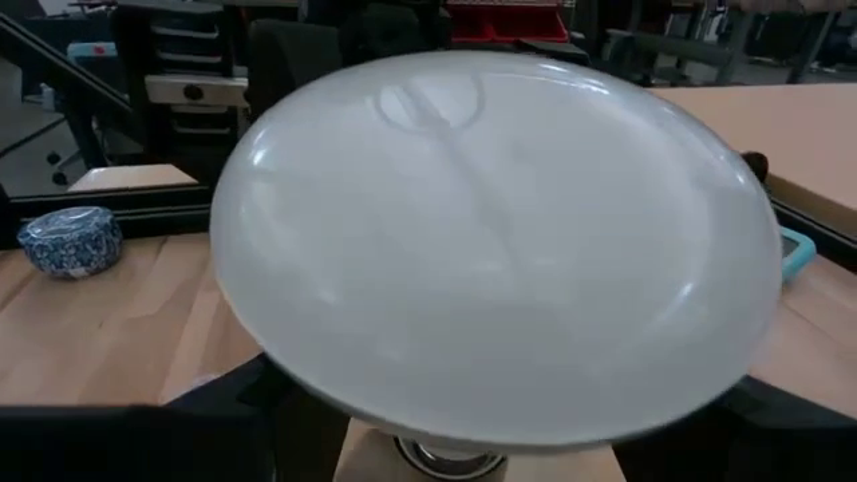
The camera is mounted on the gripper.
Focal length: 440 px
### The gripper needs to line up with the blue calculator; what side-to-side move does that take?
Should be 28.3 cm right.

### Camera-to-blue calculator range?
34.6 cm or so.

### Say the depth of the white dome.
That's 6.8 cm.

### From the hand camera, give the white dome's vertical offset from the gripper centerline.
Nudge it 3.3 cm up.

